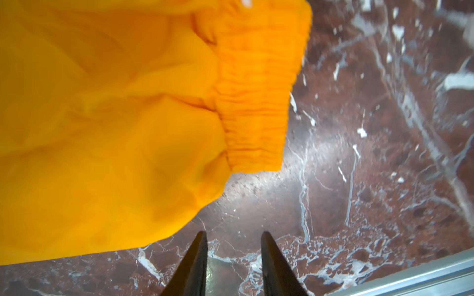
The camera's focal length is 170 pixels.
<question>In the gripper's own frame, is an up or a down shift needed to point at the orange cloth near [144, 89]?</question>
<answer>Up</answer>
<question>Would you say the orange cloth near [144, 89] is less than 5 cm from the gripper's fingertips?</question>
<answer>No</answer>
